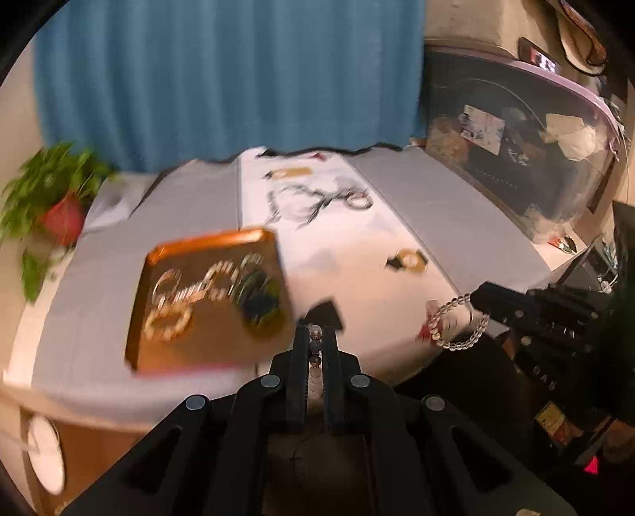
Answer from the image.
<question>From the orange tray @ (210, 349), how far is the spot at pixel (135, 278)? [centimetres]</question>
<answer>About 22.5 centimetres.</answer>
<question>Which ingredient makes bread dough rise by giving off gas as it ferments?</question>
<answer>Yeast</answer>
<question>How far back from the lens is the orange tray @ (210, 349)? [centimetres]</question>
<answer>About 28.4 centimetres.</answer>
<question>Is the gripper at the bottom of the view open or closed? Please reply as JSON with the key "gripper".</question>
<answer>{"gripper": "closed"}</answer>
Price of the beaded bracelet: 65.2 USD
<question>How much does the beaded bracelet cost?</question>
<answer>The beaded bracelet costs 65.2 USD.</answer>
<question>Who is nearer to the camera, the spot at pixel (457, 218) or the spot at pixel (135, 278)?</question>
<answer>The spot at pixel (135, 278).</answer>
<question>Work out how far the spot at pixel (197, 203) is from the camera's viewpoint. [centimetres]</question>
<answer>About 52.4 centimetres.</answer>
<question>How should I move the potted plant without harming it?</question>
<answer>Lift it by the pot with both hands and keep it upright so the leaves and stems aren't bent.</answer>
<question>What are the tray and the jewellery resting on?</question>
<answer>A table with a grey and white covering</answer>
